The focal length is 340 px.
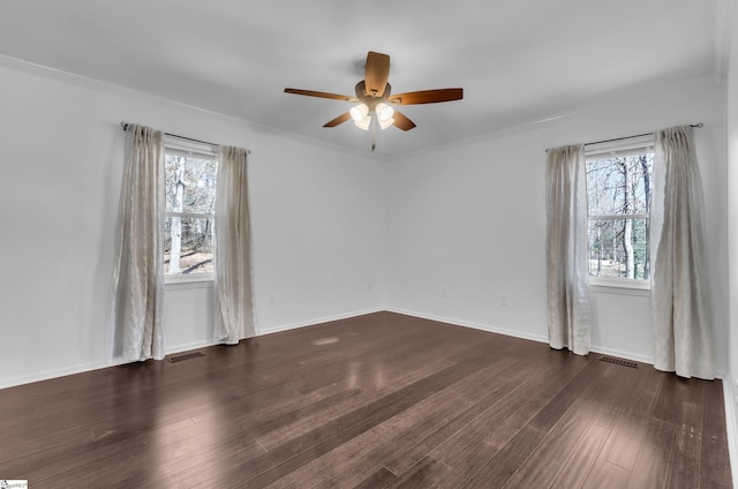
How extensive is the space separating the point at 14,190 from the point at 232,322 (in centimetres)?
217

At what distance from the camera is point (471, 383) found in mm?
2758

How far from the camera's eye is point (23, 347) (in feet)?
9.11

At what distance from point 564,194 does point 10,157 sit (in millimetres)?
5128

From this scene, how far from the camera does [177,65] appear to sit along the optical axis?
2789 millimetres

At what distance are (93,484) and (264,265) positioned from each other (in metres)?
2.81

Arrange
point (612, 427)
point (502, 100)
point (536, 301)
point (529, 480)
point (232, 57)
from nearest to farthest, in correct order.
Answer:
point (529, 480) → point (612, 427) → point (232, 57) → point (502, 100) → point (536, 301)

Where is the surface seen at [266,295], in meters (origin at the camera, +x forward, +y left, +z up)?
(4.28, 1.30, -0.65)

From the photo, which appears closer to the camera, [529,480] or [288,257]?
[529,480]

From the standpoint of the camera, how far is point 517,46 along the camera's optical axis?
249 centimetres

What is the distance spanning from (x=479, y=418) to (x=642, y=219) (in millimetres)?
2736

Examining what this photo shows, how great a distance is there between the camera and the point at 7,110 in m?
2.73

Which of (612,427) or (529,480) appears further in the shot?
(612,427)

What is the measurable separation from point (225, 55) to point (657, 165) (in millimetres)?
3939

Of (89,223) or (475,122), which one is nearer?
(89,223)

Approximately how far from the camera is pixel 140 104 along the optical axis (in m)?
3.32

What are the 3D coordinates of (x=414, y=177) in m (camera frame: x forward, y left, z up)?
(5.38, -0.73, 1.08)

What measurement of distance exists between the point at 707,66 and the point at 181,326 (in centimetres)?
541

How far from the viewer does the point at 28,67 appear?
277 centimetres

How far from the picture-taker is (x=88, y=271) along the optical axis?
3059 millimetres

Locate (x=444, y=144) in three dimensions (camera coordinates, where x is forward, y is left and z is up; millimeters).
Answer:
(4910, -1102, 1455)

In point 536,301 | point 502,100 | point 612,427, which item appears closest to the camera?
point 612,427

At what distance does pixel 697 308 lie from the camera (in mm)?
2912
